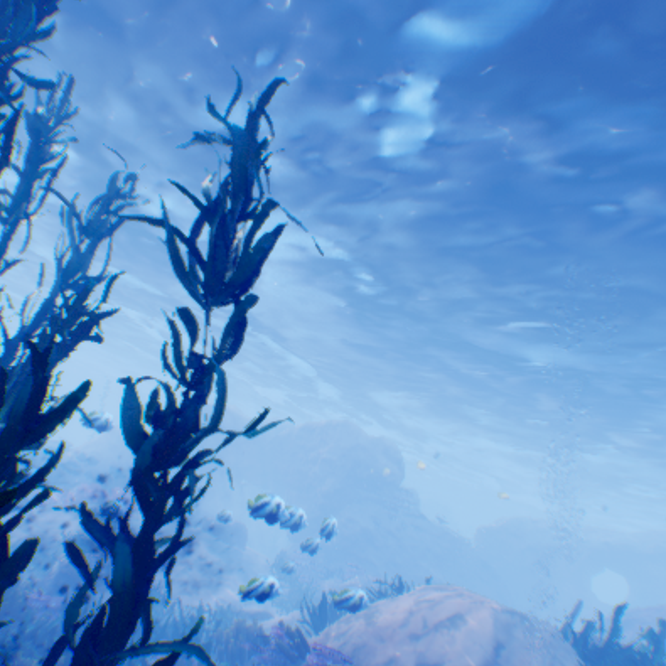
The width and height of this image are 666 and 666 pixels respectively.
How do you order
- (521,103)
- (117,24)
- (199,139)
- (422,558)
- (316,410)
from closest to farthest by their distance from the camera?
(199,139) → (521,103) → (117,24) → (422,558) → (316,410)

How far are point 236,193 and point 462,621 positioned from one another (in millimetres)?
9104

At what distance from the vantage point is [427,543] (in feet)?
95.6

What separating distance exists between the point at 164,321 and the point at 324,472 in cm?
1368

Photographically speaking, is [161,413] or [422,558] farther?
[422,558]

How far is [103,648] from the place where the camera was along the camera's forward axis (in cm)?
342

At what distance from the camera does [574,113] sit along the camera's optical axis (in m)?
10.7

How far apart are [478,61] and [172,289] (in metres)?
20.4

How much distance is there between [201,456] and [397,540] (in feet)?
87.3

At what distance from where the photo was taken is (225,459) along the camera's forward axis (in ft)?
104

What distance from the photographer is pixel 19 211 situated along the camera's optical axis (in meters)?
6.25

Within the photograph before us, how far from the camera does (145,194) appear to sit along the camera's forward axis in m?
18.8

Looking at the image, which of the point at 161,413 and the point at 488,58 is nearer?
the point at 161,413

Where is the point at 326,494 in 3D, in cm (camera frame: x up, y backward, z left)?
(-887, -2917, 41)

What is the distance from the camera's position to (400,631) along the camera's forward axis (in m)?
9.96

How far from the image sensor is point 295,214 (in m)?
17.2

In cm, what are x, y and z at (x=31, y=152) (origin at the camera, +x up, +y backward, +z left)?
(215, -644, 362)

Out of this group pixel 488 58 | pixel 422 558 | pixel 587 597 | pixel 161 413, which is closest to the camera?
pixel 161 413

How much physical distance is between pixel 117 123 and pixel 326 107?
21.9 ft

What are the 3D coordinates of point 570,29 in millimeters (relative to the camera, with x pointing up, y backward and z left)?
(5015, -9206, -3925)

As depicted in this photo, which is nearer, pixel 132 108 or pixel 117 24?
pixel 117 24

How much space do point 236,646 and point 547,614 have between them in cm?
2536

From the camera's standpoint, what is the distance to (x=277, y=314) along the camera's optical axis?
26.4 metres
